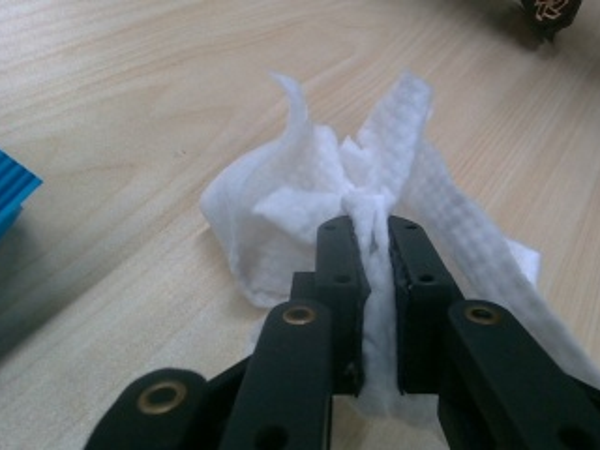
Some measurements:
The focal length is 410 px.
In the real scene, the surface at 186,53 and the surface at 100,233 are separated by 8.2 centimeters, point to point.
From where the picture was taken, the surface at 509,192 is about 16.4 centimeters away.
From the viewpoint of this photo, the surface at 100,233 is 11.6 centimeters away.
A string stretched from the surface at 186,224 to the surface at 462,42 would measure 18.3 centimeters.
Relative to the camera, the surface at 450,75 sits at a depth of 19.7 centimeters.
Subtracting the depth of the surface at 186,224 from that of the surface at 569,231 gives 3.8 centimeters.
